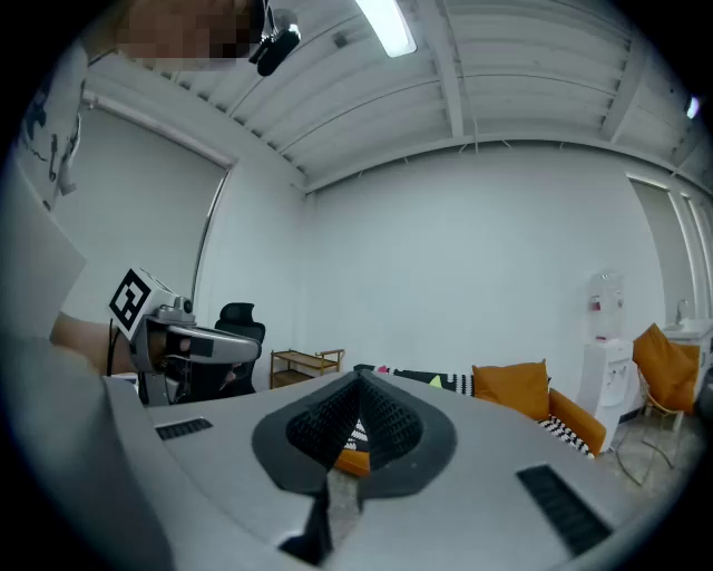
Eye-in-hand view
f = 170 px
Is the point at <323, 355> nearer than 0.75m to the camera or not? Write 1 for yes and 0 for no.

0

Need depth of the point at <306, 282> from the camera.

The z-distance from the camera to the point at <306, 282> is 1.93m.

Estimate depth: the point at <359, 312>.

Measured from the camera, the point at <359, 312> is 1.55m away.

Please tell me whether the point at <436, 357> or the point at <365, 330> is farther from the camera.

In this photo, of the point at <436, 357> and the point at <365, 330>, the more distant one is the point at <365, 330>.

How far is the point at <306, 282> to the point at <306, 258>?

Between the point at <306, 282> and the point at <306, 258>, the distance is 0.31m.

